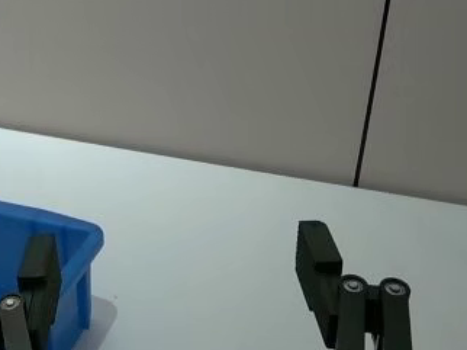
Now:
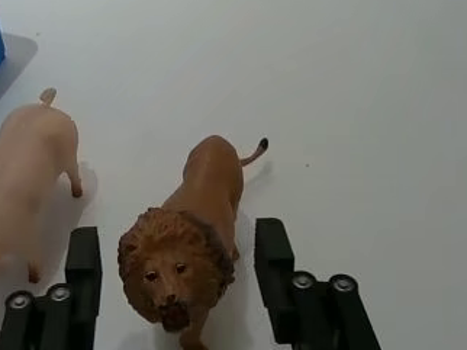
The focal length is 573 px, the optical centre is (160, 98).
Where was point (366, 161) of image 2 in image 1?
out of view
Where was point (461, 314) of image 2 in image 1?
out of view
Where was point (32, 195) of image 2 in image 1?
out of view
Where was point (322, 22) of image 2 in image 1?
hidden
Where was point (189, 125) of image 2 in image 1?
out of view
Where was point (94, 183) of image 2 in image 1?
out of view
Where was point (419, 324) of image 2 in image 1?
out of view
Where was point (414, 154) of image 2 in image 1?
out of view
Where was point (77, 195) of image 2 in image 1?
out of view
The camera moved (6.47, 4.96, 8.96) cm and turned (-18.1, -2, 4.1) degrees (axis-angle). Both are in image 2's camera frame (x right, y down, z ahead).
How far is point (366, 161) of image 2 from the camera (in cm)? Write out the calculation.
In image 1: out of view, so can't triangulate
Estimated depth ~ 26.6 cm
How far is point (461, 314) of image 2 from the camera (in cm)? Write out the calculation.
In image 1: out of view, so can't triangulate
Estimated depth ~ 20.8 cm
